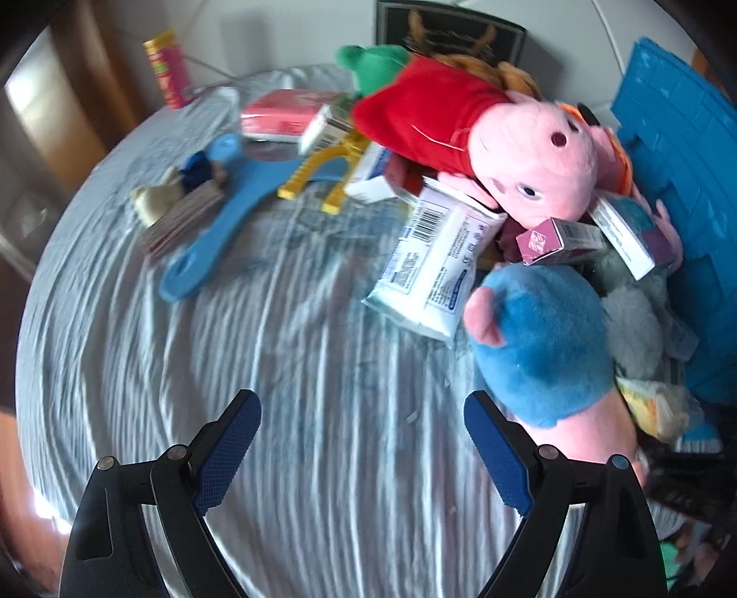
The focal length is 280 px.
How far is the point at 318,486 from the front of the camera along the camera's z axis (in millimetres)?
167

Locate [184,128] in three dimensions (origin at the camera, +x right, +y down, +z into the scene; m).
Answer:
(-0.322, -0.335, 0.355)

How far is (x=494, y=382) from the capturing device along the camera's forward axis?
5.95 inches

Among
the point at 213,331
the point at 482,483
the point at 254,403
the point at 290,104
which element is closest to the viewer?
the point at 254,403

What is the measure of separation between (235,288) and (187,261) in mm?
63

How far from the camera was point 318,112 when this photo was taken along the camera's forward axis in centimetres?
25.8

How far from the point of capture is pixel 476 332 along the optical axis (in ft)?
0.448

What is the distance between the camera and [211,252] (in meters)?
0.229

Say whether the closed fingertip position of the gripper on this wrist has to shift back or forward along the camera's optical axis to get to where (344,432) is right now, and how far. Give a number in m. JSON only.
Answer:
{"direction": "forward", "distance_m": 0.052}

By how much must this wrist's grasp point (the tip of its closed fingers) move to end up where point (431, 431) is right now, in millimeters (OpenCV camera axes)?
(47, 46, 51)

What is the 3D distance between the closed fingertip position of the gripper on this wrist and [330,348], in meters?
0.079

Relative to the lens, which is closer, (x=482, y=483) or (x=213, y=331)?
(x=482, y=483)

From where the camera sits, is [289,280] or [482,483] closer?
[482,483]

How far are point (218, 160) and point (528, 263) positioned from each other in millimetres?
328

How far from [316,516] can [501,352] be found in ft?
0.526

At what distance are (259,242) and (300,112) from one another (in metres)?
0.169

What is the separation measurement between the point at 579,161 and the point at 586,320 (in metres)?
0.087

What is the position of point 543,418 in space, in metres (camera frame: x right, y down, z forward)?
(0.106, 0.062, 0.135)

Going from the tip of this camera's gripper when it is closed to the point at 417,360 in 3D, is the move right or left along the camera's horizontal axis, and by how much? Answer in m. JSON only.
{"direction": "right", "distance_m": 0.039}

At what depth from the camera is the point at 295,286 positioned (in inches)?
8.86

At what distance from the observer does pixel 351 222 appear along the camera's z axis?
0.250 m

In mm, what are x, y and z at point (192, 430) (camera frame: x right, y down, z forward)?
(-132, 90, 178)

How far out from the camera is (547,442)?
0.132 metres

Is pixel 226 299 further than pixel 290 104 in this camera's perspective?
No

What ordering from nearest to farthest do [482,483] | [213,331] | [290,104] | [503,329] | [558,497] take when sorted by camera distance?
[558,497]
[503,329]
[482,483]
[213,331]
[290,104]

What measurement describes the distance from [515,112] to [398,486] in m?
0.244

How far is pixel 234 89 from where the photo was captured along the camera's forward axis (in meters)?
0.403
